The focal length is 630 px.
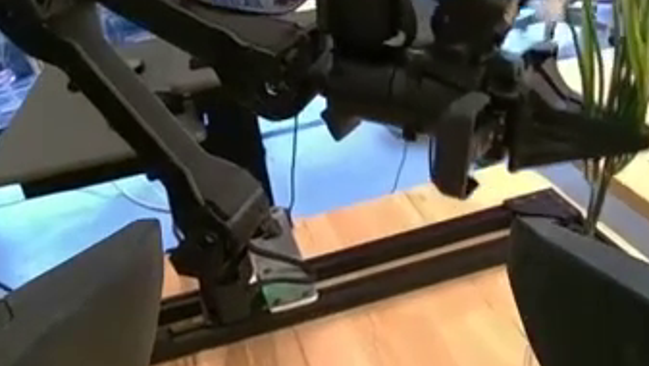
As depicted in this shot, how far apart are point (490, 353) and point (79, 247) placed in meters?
2.07

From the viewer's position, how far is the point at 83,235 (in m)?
2.41

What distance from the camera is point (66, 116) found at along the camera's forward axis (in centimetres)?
108.7

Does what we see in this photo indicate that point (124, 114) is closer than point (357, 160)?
Yes

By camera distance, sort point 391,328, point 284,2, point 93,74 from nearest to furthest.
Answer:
point 93,74
point 391,328
point 284,2

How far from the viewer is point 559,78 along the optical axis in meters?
0.40

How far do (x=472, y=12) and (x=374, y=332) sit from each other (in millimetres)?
342

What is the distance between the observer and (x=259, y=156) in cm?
99.7

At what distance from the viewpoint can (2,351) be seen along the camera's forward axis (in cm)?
6.1

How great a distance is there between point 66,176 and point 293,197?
1509 millimetres

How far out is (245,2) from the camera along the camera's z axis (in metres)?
1.10

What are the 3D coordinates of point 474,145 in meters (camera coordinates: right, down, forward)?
(0.084, -0.022, 0.357)

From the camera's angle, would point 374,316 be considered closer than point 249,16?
No

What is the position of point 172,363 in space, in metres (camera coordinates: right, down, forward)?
(-0.150, 0.176, 0.618)

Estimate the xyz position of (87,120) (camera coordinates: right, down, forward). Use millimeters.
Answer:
(-416, -110, 1064)

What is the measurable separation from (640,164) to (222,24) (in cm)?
59.5

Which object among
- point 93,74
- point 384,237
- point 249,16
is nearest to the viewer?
point 249,16

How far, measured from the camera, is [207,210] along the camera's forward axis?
0.55 meters

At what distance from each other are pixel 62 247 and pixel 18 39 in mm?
2023

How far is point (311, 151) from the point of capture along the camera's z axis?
276.8 cm

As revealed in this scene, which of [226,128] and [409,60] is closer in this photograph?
[409,60]

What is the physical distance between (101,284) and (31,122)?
44.97 inches

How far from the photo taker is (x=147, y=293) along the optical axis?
0.10 metres
